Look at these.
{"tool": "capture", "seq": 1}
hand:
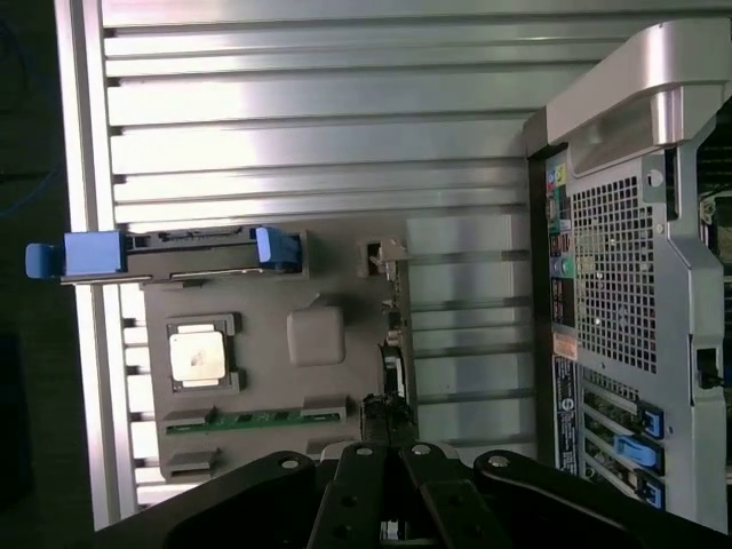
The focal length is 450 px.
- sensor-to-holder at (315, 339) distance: 23.4 cm
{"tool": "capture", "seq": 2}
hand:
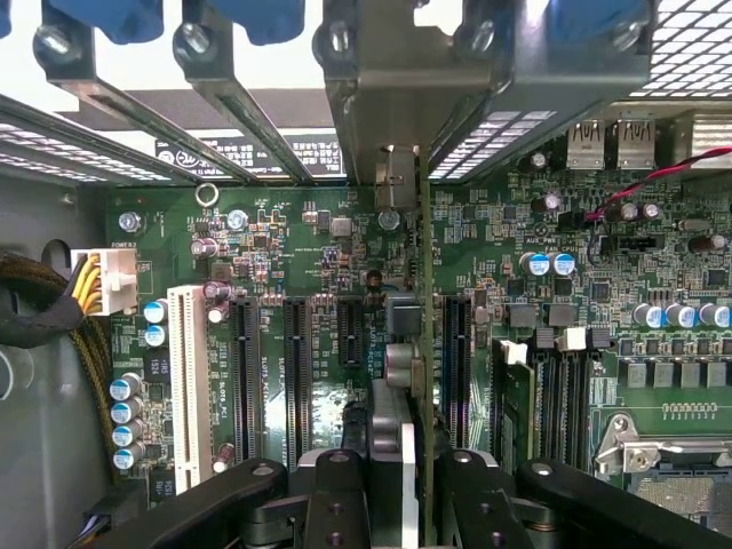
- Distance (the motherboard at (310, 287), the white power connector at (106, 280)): 7.1 cm
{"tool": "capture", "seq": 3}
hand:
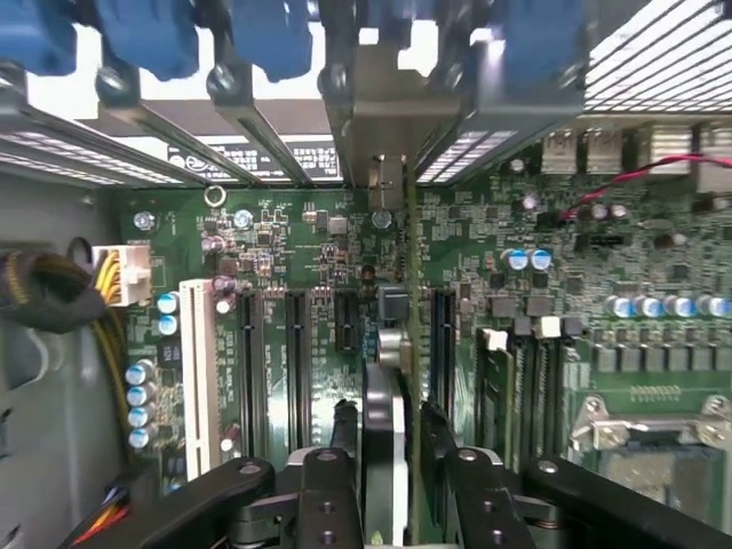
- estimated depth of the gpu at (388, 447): 11.2 cm
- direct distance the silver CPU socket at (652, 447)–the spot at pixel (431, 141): 17.7 cm
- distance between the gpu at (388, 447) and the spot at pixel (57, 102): 10.2 cm
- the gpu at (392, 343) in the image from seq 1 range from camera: 31.2 cm
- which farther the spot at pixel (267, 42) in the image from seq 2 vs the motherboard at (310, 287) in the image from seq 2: The motherboard at (310, 287) in the image from seq 2
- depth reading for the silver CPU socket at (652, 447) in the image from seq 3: 19.6 cm
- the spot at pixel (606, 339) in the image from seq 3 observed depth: 19.5 cm
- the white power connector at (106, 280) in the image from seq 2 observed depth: 15.3 cm
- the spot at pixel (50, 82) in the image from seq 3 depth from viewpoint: 8.0 cm
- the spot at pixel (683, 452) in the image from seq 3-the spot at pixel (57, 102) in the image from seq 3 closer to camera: The spot at pixel (57, 102) in the image from seq 3
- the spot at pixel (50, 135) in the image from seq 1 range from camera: 118.3 cm
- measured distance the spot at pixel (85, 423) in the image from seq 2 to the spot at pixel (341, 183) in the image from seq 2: 13.4 cm
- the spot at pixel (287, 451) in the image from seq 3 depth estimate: 19.5 cm
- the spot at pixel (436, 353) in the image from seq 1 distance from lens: 38.4 cm
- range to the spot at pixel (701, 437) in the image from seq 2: 17.9 cm
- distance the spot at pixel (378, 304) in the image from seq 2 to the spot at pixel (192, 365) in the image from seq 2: 7.3 cm
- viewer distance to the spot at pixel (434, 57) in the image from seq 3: 8.1 cm
